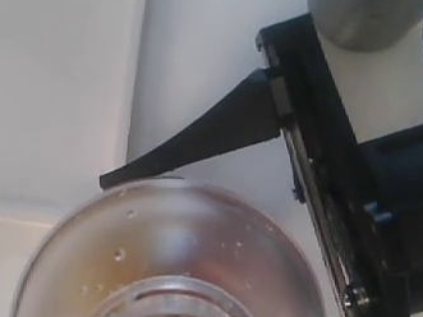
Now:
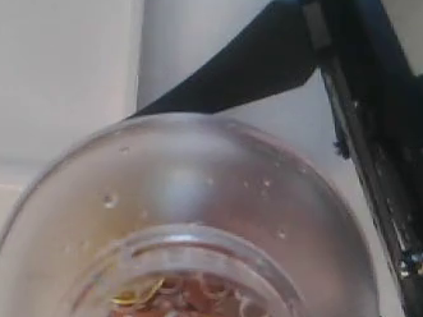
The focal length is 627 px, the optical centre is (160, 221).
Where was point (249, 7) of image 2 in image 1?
[225, 74]
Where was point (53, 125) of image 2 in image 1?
[51, 167]
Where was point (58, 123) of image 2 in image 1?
[56, 165]
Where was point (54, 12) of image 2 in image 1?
[57, 70]
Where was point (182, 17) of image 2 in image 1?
[168, 79]
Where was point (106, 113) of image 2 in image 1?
[99, 158]
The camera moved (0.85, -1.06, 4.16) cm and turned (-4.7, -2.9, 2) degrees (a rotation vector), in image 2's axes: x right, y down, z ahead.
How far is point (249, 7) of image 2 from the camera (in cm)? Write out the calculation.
Match in image 1: (225, 74)
Lens distortion: small
Without the rotation = (225, 74) rotated by (4.7, 2.9, -2) degrees = (253, 15)
Parallax in y = 15 - 7 = 8 px, too small to triangulate
Estimated depth ≈ 30.6 cm
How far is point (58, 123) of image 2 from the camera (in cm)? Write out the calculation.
Match in image 1: (56, 165)
Lens distortion: small
Without the rotation = (56, 165) rotated by (4.7, 2.9, -2) degrees = (85, 116)
Parallax in x = 85 - 58 = 27 px
Pixels from centre = 85 - 160 = -75 px
Depth = (focal length * move right - pixels from centre * move ahead) / parallax = (627 * 0.85 - (-75) * 4.16) / 27 = (532.95 - (-312)) / 27 = 844.95 / 27 = 31.3 cm
